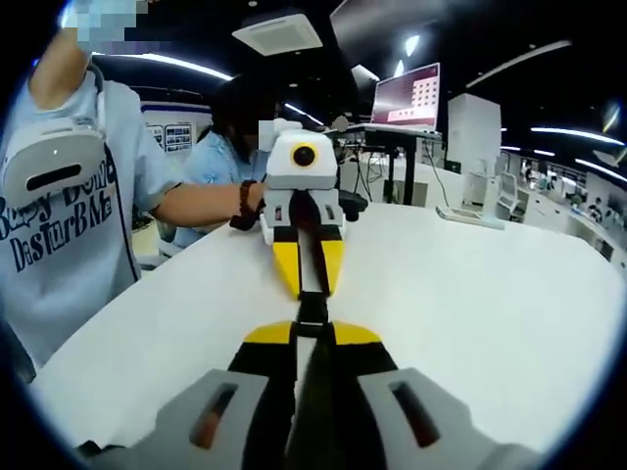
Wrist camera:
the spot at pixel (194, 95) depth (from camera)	133 inches.
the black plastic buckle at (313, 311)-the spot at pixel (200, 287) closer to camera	The black plastic buckle at (313, 311).
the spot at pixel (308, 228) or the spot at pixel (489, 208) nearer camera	The spot at pixel (308, 228).
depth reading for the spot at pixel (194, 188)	13 inches.
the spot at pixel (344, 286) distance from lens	7 inches.
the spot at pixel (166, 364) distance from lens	3 inches.
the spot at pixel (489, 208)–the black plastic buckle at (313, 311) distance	145 inches.
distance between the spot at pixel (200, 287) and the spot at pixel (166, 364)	4 inches.
